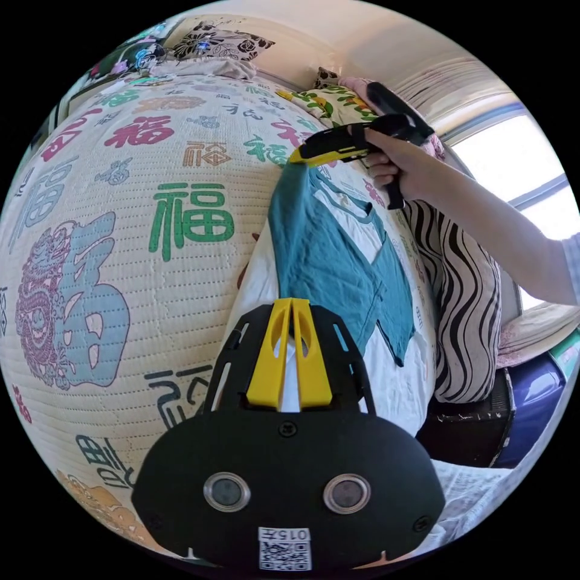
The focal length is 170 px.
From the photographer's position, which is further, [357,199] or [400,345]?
[357,199]

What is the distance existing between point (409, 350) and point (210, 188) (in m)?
0.479

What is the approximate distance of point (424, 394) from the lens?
1.106ft

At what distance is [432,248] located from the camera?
25.62 inches

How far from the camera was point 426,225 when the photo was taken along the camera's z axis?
0.653 meters

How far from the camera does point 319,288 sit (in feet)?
0.685

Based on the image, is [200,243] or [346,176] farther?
[346,176]

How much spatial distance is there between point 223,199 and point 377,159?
8.54 inches

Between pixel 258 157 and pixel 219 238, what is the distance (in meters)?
0.184

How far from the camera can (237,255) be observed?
16.8 cm

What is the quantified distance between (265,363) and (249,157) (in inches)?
11.62

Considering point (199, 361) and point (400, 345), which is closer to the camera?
point (199, 361)

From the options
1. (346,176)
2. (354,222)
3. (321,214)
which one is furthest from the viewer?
(346,176)

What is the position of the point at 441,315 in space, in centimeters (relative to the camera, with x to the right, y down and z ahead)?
(60.8, 7.9, 53.3)

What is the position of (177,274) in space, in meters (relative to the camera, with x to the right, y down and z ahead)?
(-0.105, -0.020, 0.133)

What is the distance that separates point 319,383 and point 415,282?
0.606 metres

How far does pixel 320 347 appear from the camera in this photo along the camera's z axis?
0.083 metres

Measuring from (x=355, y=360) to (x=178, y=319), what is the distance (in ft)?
0.449

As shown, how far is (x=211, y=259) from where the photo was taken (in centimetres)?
15.3

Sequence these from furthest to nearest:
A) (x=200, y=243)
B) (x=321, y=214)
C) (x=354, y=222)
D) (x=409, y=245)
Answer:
(x=409, y=245), (x=354, y=222), (x=321, y=214), (x=200, y=243)

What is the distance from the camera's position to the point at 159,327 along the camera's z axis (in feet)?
0.375

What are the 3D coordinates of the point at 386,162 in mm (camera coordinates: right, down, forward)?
(132, -187, 173)

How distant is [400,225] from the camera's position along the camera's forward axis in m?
0.608
